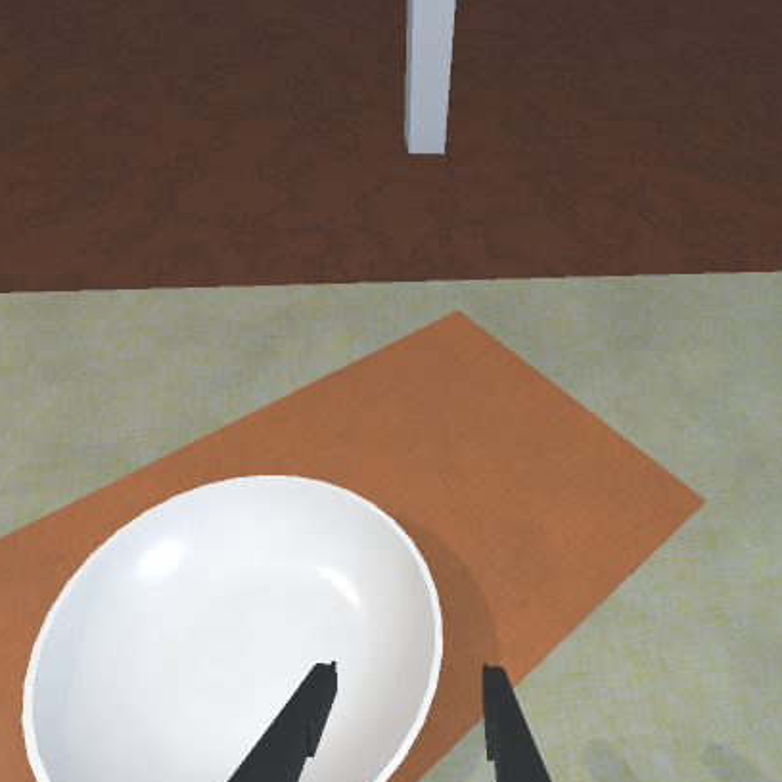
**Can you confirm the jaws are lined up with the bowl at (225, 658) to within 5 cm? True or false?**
false

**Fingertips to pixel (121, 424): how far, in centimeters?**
I'd put it at 25.9 cm.

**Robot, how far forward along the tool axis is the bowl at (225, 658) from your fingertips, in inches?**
Estimated 3.7 in.

